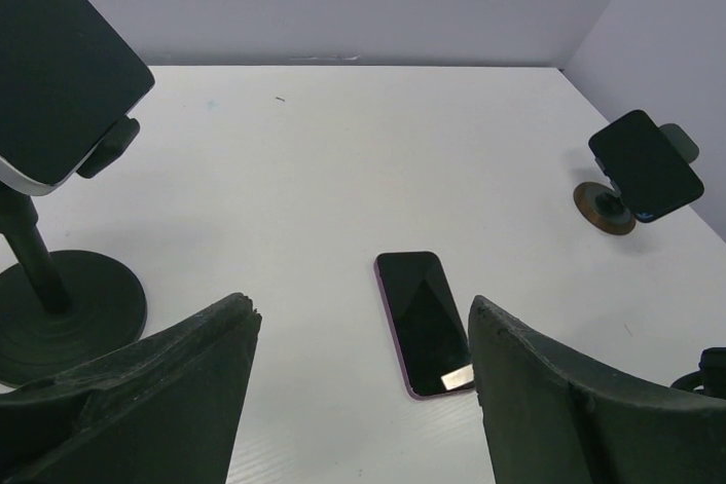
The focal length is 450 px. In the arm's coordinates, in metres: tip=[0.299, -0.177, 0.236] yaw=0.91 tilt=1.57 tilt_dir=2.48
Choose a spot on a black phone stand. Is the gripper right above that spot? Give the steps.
Black phone stand: pixel (58, 312)
Going straight down, the gripper lands at: (283, 463)
Gap right in the image ≈ -0.176 m
Gap up in the image ≈ 0.083 m
Image right, in the arm's axes = (cos(yaw), sin(yaw)) = (cos(0.91), sin(0.91)) = (0.614, 0.790)
Image up, in the arm's axes = (-sin(yaw), cos(yaw)) = (-0.790, 0.614)
Move = gap right × image right + gap up × image up = -0.176 × (0.614, 0.790) + 0.083 × (-0.790, 0.614) = (-0.174, -0.088) m
Goal = tip + move = (0.299, -0.177) + (-0.174, -0.088) = (0.125, -0.265) m
Distance to move = √((-0.174)² + (-0.088)²) = 0.195 m
Lined up (within 0.02 m)? 0.195 ≥ 0.02, so no
